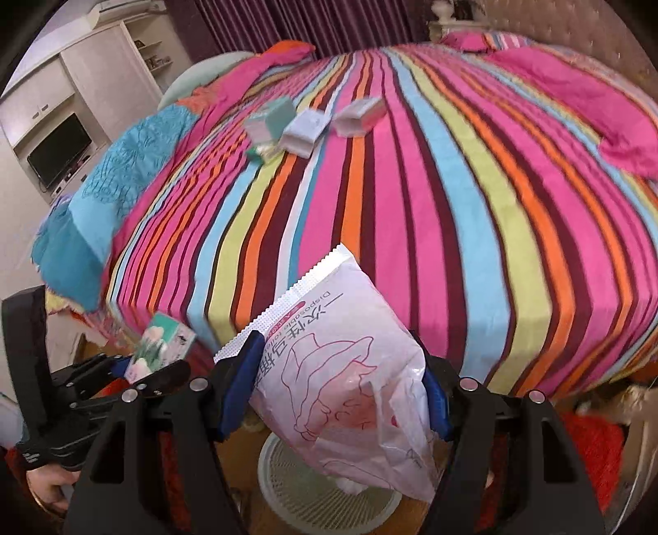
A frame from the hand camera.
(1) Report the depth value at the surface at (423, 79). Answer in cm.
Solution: I'd say 42.3cm.
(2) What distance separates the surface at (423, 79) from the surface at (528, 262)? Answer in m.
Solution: 0.509m or so.
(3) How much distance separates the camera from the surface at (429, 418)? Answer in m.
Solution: 0.069m from the camera.
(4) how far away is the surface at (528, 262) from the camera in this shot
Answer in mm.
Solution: Its depth is about 149mm.
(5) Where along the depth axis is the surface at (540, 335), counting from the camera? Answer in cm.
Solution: 13.4cm or so.
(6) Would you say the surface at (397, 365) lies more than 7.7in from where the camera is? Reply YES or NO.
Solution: NO
